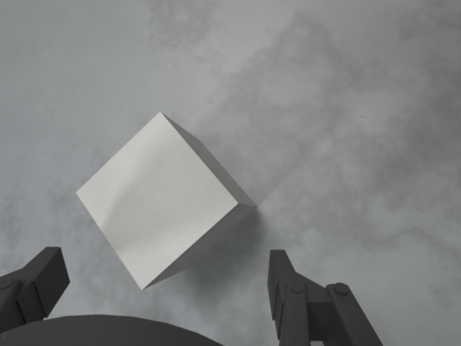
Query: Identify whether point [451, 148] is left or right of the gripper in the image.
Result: Right
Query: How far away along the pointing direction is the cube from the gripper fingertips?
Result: About 1.5 cm
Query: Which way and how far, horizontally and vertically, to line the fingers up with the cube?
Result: Left by 0.2 cm; up by 2.3 cm
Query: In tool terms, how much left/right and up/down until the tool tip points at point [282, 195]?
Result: Right by 5.7 cm; up by 0.4 cm
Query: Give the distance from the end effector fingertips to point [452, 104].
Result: About 16.7 cm
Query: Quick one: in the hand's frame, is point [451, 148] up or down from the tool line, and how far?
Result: Up by 3.4 cm
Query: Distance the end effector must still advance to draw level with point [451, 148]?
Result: About 5.0 cm
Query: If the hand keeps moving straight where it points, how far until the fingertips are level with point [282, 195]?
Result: About 5.5 cm
